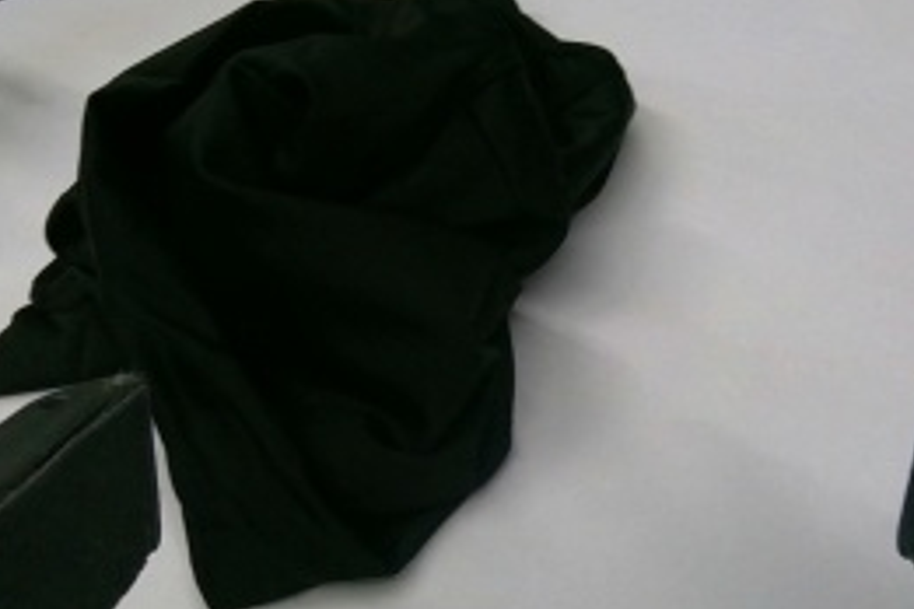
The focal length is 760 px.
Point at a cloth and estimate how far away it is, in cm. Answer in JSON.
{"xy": [323, 250], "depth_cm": 16.9}
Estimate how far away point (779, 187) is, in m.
0.235
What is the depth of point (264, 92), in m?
0.179
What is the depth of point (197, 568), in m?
0.173
